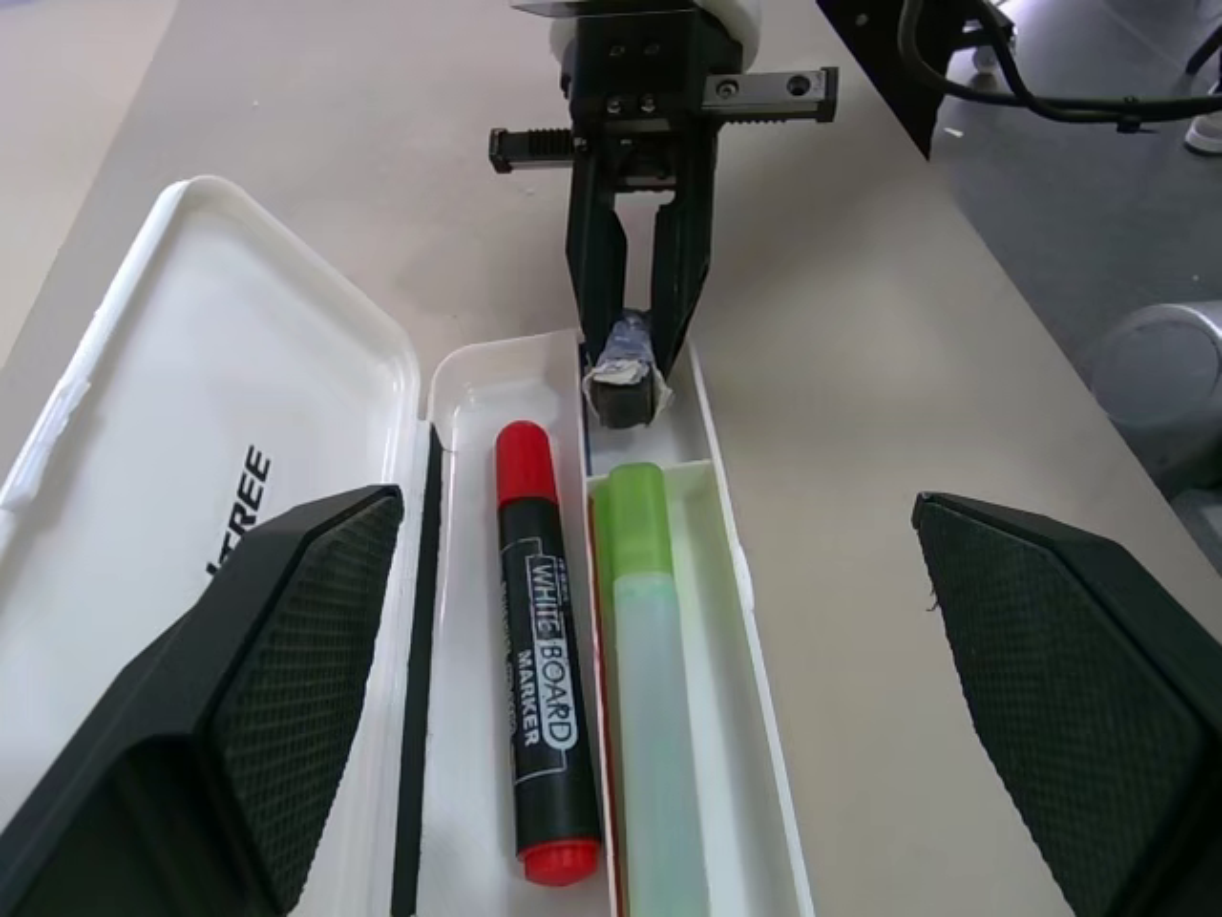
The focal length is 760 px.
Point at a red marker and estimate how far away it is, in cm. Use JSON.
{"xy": [554, 772], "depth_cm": 15.7}
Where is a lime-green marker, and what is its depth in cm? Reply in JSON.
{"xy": [669, 883], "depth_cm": 14.2}
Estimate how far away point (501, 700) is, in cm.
18.6
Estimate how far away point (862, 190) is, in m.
0.289
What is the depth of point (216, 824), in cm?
6.0
